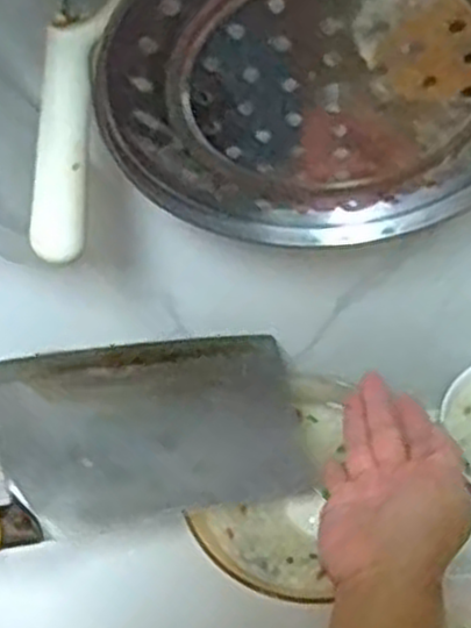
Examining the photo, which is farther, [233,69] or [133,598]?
[133,598]

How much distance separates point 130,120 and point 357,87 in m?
0.093

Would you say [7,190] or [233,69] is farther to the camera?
[7,190]

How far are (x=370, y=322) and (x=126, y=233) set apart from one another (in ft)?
0.629

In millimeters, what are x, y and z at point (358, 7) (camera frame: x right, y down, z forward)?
(44, -108, 339)

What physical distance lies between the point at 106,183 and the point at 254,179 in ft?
0.268

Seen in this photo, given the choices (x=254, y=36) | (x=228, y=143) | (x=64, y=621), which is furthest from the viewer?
(x=64, y=621)

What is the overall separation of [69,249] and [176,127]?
68 mm

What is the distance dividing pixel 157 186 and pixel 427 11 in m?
0.143

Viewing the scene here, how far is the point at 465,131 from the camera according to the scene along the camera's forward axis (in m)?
0.401

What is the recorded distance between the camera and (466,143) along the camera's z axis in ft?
1.332

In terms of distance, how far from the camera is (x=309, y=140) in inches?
15.91

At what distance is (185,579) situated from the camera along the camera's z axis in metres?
0.606

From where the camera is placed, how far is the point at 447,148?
0.408 metres

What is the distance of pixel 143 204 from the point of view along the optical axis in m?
0.478

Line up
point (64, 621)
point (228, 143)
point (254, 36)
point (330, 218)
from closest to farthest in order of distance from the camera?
point (254, 36) → point (228, 143) → point (330, 218) → point (64, 621)

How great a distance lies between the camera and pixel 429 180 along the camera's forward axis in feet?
1.396

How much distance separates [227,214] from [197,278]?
102 mm

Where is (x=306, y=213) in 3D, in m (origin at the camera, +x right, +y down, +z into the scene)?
(0.034, -0.048, 0.447)

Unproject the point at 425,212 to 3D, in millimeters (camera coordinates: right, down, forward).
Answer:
(90, -47, 440)

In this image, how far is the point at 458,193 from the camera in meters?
0.431

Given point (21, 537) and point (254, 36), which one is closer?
point (254, 36)

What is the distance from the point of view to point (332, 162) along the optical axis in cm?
41.7
